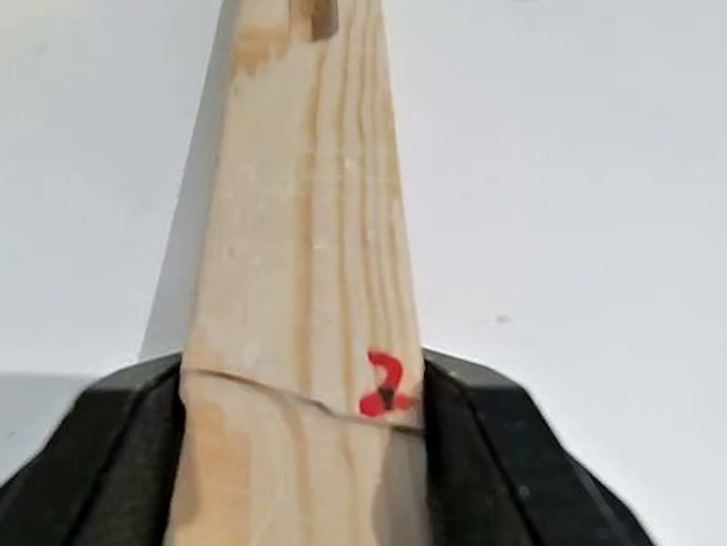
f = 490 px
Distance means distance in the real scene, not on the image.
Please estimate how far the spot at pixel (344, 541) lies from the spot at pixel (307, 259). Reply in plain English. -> Going straight from the spot at pixel (344, 541) to the spot at pixel (307, 259) covers 53mm.
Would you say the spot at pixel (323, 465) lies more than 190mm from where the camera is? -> nope
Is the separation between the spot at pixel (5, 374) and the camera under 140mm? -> yep
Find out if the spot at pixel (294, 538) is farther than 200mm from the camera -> nope
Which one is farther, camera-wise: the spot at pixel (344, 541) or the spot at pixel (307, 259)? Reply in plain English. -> Depth comparison of the spot at pixel (344, 541) and the spot at pixel (307, 259): the farther is the spot at pixel (307, 259).
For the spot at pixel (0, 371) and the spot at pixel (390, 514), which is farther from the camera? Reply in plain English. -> In terms of distance to the camera, between the spot at pixel (0, 371) and the spot at pixel (390, 514) the larger belongs to the spot at pixel (0, 371).
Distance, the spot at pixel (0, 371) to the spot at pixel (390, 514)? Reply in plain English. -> The actual distance between the spot at pixel (0, 371) and the spot at pixel (390, 514) is close to 93mm.
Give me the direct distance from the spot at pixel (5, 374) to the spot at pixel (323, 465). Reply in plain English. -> The distance separating the spot at pixel (5, 374) and the spot at pixel (323, 465) is roughly 80mm.
